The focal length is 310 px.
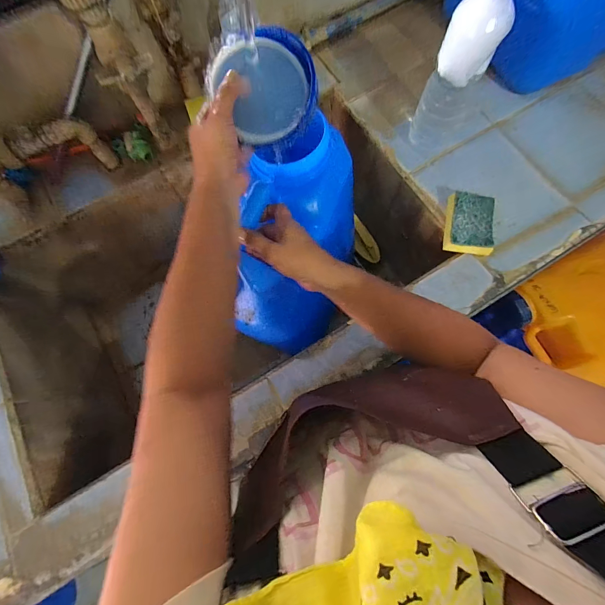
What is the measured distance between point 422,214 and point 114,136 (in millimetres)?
597

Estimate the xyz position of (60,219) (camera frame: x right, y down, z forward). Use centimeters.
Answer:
(-44.3, -15.4, 57.0)

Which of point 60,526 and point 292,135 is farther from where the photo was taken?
point 60,526

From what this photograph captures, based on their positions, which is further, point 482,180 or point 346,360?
point 482,180

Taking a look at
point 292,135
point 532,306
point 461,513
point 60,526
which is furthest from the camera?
point 532,306

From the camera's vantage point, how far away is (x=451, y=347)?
0.332 m

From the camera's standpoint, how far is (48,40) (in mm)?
433

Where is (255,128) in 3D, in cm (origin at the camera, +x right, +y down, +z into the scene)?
(-5.2, -19.8, 34.5)

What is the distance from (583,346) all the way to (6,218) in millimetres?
1273

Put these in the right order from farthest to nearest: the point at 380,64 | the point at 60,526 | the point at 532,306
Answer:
the point at 532,306 > the point at 380,64 > the point at 60,526

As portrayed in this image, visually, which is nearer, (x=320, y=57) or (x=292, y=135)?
(x=292, y=135)

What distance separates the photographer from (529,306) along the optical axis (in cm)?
79.4

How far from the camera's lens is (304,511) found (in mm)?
212

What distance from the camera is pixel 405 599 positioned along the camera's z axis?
123 mm

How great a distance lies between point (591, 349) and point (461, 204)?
57.4 centimetres

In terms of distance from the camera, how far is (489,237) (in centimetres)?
49.5

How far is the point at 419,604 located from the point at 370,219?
727 mm

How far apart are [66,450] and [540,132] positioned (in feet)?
3.639

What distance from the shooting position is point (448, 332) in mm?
334

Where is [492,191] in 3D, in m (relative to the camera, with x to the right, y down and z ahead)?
(0.335, -0.198, 0.541)

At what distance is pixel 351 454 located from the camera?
0.229 m

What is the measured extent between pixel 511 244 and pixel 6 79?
0.832 metres

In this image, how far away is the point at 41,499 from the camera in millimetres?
456
